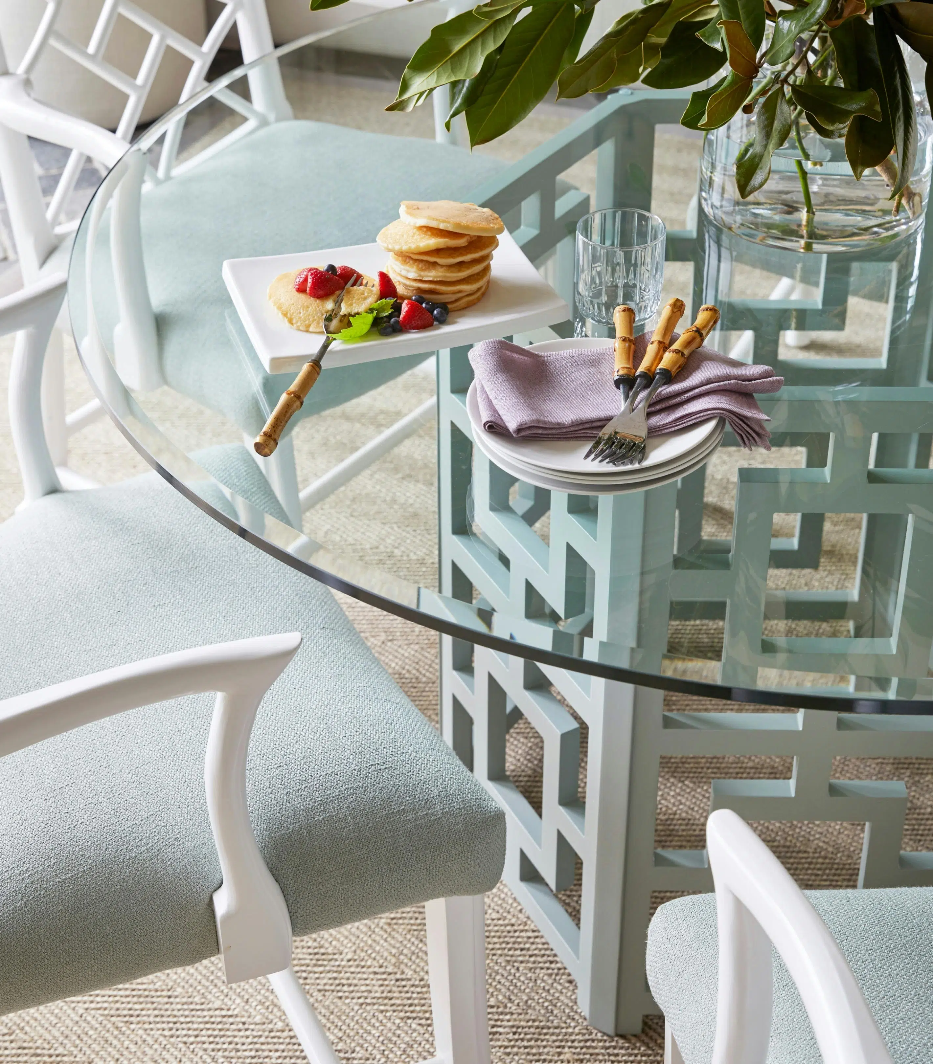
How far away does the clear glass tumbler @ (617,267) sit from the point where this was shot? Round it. approximately 5 feet
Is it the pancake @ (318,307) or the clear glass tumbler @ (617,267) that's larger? the clear glass tumbler
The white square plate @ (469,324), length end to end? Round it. approximately 1 foot
